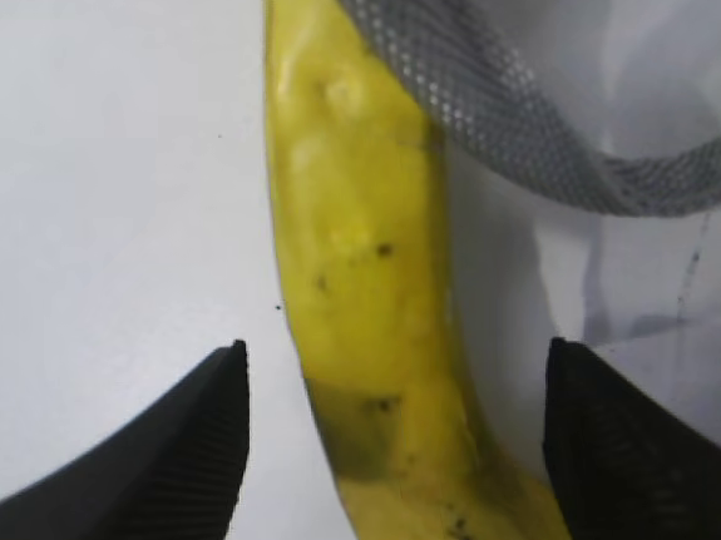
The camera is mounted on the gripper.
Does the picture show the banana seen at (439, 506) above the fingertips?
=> Nope
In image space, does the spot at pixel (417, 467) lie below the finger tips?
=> Yep
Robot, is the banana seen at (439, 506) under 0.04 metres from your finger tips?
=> Yep
